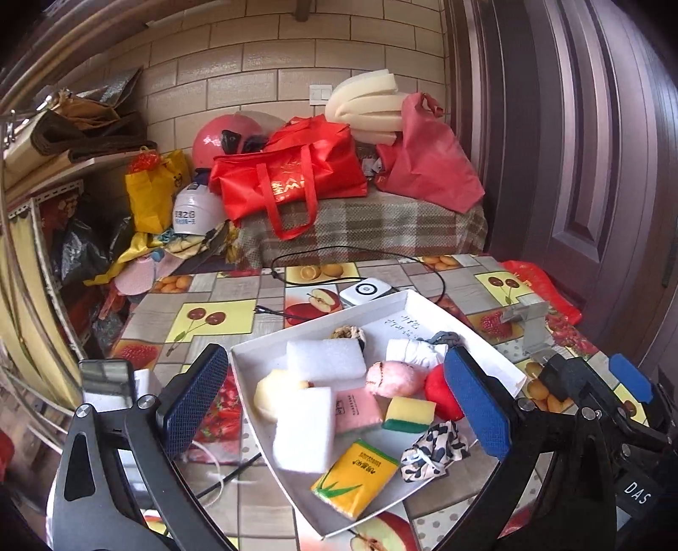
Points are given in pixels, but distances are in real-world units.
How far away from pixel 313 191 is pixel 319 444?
52.2cm

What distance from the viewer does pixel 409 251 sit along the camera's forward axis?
721mm

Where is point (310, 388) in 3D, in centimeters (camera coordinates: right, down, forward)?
(-2.4, 10.9, 24.2)

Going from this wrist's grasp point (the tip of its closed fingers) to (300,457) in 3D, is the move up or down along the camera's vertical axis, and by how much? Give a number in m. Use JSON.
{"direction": "down", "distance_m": 0.127}

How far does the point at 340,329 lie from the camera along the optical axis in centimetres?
36.9

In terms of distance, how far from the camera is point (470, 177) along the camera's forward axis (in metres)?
0.61

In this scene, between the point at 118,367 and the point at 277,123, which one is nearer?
the point at 118,367

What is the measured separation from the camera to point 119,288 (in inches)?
25.78

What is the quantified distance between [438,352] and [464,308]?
188 mm

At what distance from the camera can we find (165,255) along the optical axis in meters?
0.67

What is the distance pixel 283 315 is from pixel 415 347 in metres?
0.23

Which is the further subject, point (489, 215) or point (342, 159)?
point (489, 215)

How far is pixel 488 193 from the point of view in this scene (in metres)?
0.71

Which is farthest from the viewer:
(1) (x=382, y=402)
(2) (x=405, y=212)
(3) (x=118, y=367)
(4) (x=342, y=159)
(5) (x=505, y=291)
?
(2) (x=405, y=212)

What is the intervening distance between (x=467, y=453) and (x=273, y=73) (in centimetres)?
110.4

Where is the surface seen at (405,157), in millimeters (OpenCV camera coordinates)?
(183, -315, 616)

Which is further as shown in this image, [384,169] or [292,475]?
[384,169]

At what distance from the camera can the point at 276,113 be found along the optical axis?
79.4cm

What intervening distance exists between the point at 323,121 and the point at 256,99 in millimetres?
345

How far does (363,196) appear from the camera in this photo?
2.278ft

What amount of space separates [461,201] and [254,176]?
1.781 ft

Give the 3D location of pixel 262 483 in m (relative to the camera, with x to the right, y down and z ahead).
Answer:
(-0.072, 0.203, 0.192)

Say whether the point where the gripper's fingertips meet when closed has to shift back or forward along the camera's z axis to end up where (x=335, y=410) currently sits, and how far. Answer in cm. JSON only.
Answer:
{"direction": "forward", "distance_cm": 11.3}

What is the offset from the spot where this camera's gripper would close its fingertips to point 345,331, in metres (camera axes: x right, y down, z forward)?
(0.014, 0.040, 0.233)

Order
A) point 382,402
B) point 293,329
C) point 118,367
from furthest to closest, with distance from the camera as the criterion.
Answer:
point 293,329
point 382,402
point 118,367

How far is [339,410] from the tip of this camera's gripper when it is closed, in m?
0.15

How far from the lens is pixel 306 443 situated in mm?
203
